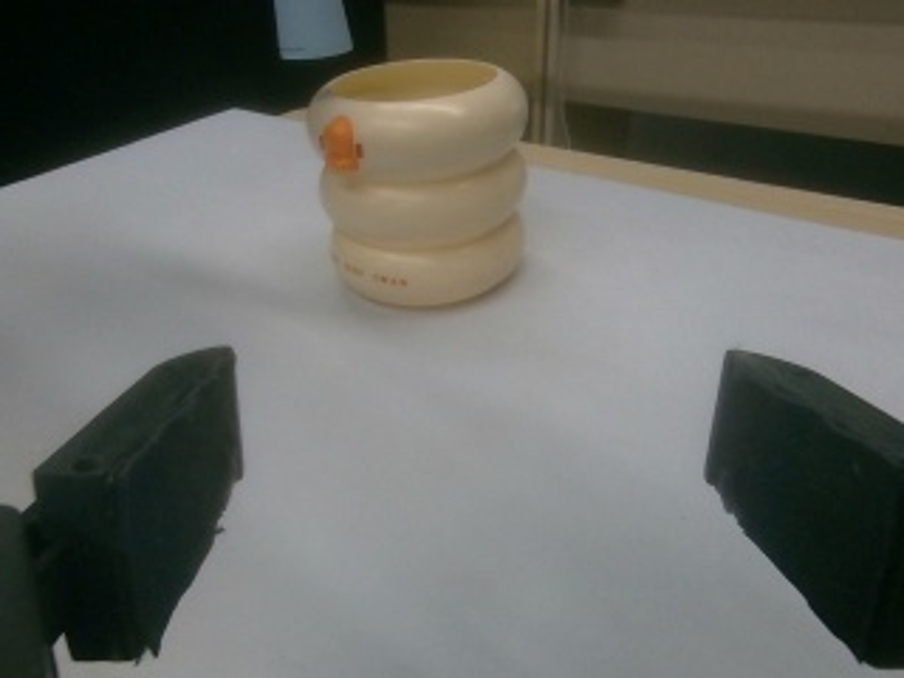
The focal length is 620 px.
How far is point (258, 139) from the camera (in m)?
0.539
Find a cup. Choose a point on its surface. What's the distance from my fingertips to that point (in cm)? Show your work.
Where the fingertips would meet: pixel (465, 374), depth ≈ 11.2 cm
Cup: pixel (427, 185), depth ≈ 26.9 cm
Forward = object depth − fingertip depth = 26.9 − 11.2 = 15.7 cm
Right of the fingertips ≈ -0.4 cm
Down from the fingertips ≈ -7.4 cm
Total distance = √(forward² + right² + down²) = √(15.7² + (-0.4)² + (-7.4)²) = 17.4 cm
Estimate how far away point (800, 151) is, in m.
1.476
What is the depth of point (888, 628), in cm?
6.7
